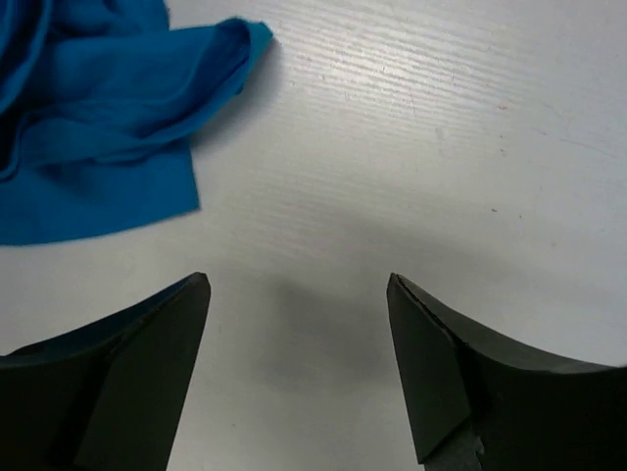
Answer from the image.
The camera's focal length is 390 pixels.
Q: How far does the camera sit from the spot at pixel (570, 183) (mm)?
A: 194
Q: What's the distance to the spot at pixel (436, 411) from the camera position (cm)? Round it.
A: 9
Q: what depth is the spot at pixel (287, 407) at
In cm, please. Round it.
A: 24
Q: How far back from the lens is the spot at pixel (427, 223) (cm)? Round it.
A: 21
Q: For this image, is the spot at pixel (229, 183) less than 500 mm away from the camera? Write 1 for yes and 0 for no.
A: 1
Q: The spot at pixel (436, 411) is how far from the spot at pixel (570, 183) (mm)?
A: 159
